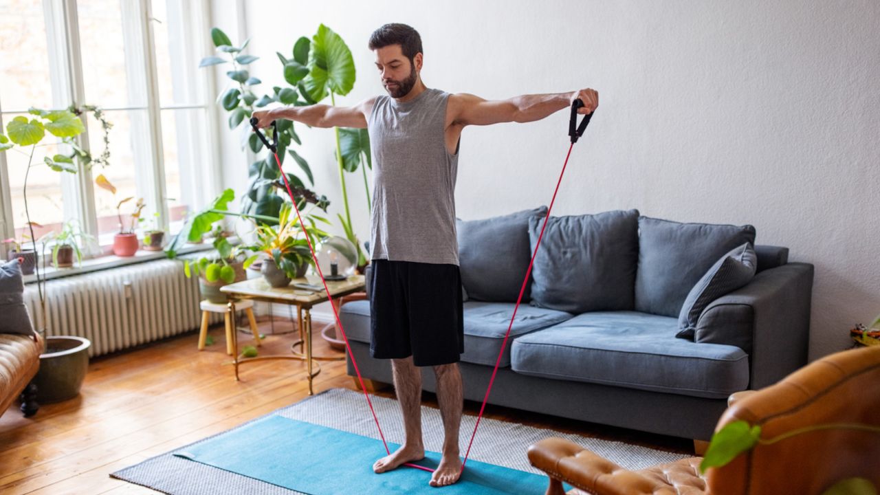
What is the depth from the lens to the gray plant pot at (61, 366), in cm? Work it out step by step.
Opposite edges: (71, 335), (50, 403)
Physical size parallel to the image plane ≈ 33.6 cm
Size in pixels = √((71 - 50)² + (403 - 335)²) = 71 px
Focal length ≈ 820 px
Distance = focal length × physical size / size in pixels = 820 × 33.6 / 71 = 388.1 cm
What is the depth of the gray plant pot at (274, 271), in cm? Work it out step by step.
Opposite edges: (263, 260), (287, 286)
Physical size parallel to the image plane ≈ 17.6 cm
Size in pixels = √((287 - 263)² + (286 - 260)²) = 35 px
Distance = focal length × physical size / size in pixels = 820 × 17.6 / 35 = 412.3 cm
